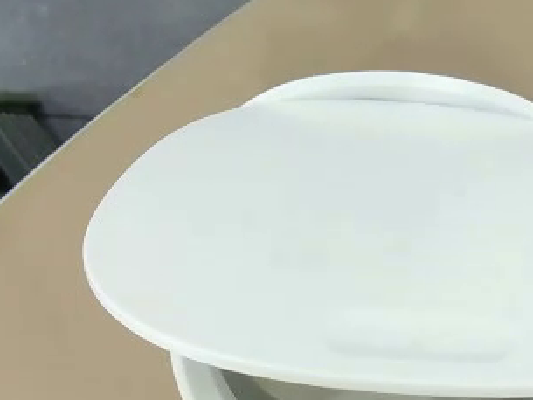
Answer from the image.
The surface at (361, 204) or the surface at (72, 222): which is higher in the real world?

surface at (361, 204)

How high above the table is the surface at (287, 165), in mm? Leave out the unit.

184

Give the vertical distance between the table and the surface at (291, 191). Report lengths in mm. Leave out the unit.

195

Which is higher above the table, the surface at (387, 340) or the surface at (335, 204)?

surface at (387, 340)

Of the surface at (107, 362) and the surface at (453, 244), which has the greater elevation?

surface at (453, 244)

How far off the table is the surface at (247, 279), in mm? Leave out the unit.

222

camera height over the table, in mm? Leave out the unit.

307

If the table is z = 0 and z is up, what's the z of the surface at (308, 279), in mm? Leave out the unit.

220

